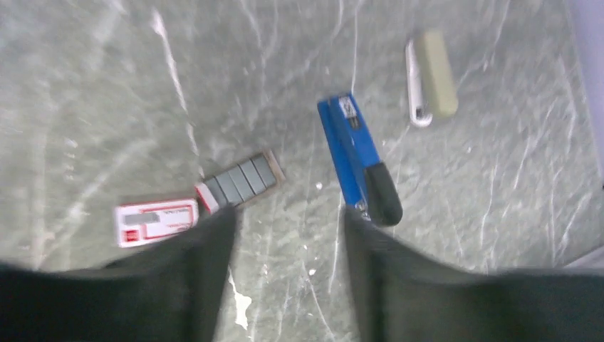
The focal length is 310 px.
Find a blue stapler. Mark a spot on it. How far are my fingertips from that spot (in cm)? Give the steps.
Where the fingertips would meet: pixel (288, 209), depth ≈ 14.9 cm
Blue stapler: pixel (361, 170), depth ≈ 30.8 cm
Ahead = object depth − fingertip depth = 30.8 − 14.9 = 15.9 cm
Right of the fingertips ≈ 6.6 cm
Down from the fingertips ≈ -2.0 cm
Straight-line distance = √(ahead² + right² + down²) = √(15.9² + 6.6² + (-2.0)²) = 17.3 cm
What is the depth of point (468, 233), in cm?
40.9
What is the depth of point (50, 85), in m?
0.268
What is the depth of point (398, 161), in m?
0.378
